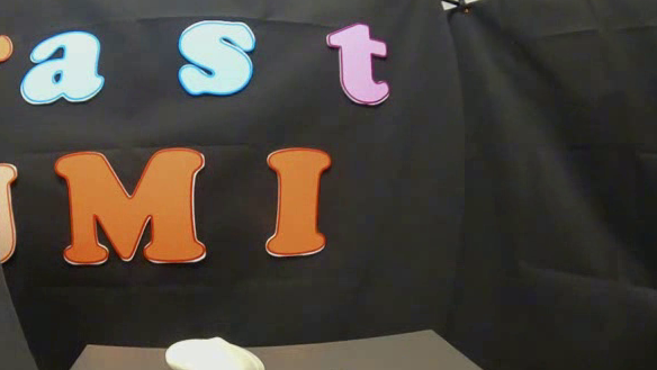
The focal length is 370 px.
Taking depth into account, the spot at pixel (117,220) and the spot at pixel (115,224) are 0.012 m apart.
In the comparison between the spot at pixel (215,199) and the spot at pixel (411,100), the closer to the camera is the spot at pixel (215,199).
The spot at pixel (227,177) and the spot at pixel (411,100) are 0.633 m apart.
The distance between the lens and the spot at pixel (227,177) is 0.921 m.
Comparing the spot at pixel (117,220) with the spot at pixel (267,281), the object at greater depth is the spot at pixel (267,281).
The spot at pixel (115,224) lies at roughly 0.806 m from the camera.
